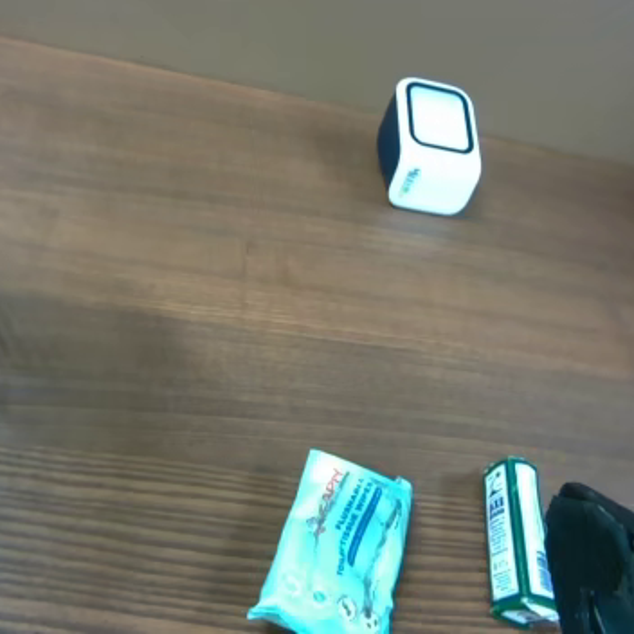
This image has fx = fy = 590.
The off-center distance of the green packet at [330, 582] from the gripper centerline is 0.043 m to the right.
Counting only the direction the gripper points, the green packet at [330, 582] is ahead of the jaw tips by 0.145 m.
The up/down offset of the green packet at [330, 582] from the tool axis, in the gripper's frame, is 0.195 m down.
